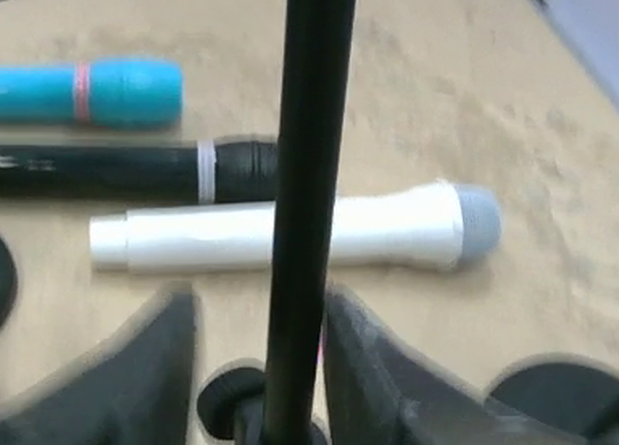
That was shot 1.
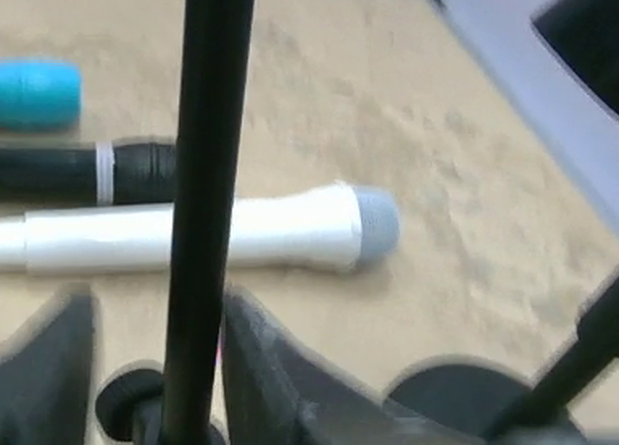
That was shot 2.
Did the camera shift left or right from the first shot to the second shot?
right
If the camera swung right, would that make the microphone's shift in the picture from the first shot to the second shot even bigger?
yes
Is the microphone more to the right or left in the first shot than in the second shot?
right
